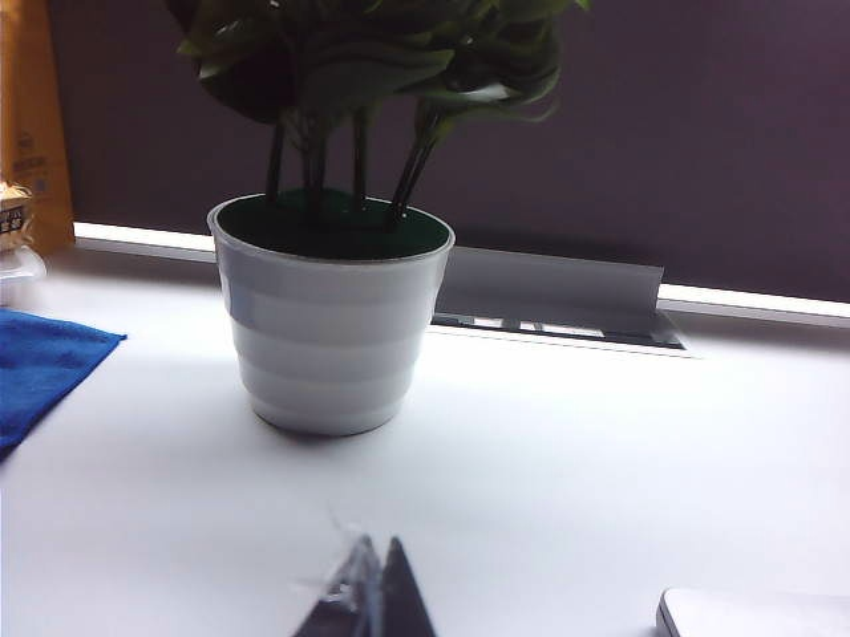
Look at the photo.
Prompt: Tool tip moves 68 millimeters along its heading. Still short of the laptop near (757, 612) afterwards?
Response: yes

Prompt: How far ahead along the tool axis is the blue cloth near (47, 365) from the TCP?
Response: 308 millimeters

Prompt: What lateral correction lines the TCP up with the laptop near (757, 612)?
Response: right: 161 millimeters

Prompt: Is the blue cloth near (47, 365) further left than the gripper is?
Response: yes

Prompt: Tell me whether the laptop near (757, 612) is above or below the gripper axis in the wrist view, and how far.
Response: down: 183 millimeters

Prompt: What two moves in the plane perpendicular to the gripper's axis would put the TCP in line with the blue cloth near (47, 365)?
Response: left: 281 millimeters and down: 167 millimeters

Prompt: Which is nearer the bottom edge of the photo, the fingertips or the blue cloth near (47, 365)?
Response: the fingertips

